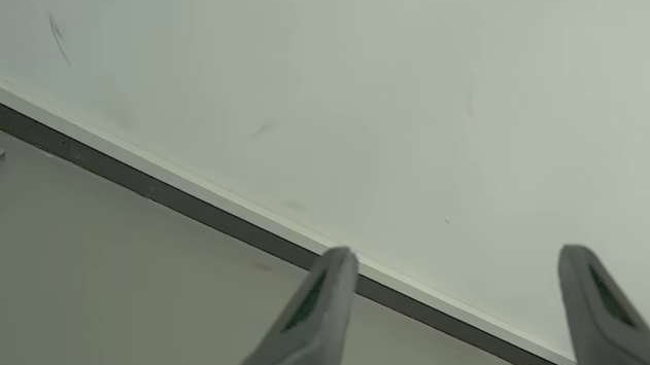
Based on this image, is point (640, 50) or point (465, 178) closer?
point (640, 50)

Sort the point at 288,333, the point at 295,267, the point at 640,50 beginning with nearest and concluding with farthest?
the point at 288,333, the point at 640,50, the point at 295,267

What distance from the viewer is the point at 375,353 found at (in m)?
0.74

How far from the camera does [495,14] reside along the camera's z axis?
565mm

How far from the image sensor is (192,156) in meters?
0.75

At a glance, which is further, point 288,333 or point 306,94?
point 306,94

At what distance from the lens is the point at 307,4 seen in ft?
2.02

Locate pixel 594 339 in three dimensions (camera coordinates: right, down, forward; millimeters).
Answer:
(44, 26, 74)

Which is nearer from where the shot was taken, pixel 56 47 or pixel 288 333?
pixel 288 333

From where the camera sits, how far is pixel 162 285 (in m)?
0.69

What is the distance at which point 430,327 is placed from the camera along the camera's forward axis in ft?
2.68

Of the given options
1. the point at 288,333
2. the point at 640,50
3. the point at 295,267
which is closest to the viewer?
the point at 288,333

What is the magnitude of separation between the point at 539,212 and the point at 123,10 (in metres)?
0.59

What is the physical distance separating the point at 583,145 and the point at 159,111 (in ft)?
1.84

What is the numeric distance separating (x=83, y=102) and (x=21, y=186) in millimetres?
132

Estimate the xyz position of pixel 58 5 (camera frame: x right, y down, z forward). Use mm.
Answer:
(-309, -208, 688)

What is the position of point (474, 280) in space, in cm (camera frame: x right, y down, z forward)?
(23.3, 15.4, 75.8)

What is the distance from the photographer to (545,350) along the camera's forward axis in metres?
0.79

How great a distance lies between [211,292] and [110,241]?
14.1 centimetres

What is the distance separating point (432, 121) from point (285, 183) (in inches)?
8.99

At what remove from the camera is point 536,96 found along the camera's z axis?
1.962ft

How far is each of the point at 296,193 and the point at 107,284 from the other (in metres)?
0.26

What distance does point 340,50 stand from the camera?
631 mm
